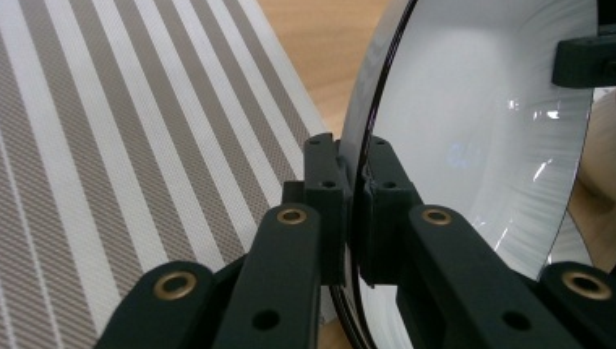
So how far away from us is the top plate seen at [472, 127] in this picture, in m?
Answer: 0.174 m
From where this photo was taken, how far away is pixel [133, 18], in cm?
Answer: 21.1 cm
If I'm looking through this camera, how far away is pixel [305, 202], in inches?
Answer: 3.3 in
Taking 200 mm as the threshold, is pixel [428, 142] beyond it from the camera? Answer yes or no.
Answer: no
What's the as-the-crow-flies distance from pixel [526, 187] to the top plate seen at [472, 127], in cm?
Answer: 5.1 cm
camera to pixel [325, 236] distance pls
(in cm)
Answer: 8.5 cm
